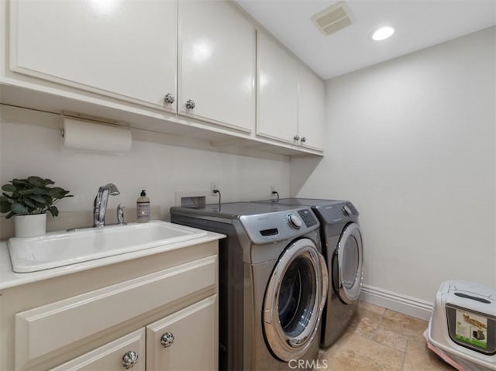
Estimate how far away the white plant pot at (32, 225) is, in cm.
92.4
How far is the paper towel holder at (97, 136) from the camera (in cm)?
110.8
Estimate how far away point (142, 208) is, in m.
1.30
